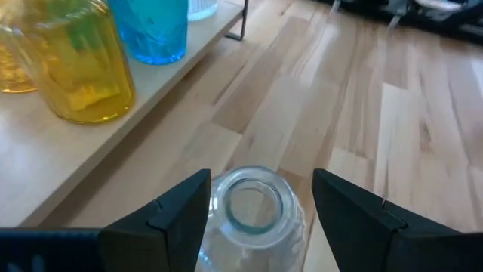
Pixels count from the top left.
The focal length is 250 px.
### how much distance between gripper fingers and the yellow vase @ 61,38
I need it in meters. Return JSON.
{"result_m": 0.135}

